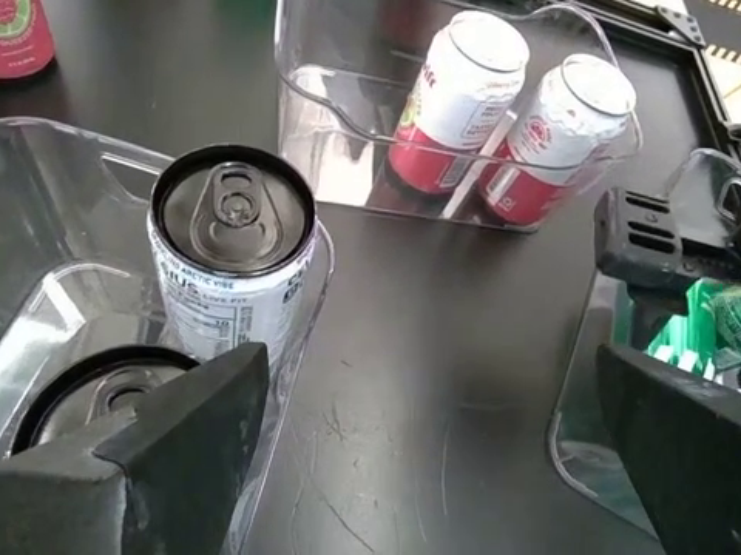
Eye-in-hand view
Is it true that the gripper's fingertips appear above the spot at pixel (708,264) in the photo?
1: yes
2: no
2: no
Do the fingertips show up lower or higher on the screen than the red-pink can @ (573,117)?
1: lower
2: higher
1: lower
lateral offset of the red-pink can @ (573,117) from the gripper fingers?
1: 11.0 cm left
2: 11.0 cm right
2: 11.0 cm right
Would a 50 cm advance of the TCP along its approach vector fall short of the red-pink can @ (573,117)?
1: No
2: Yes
1: No
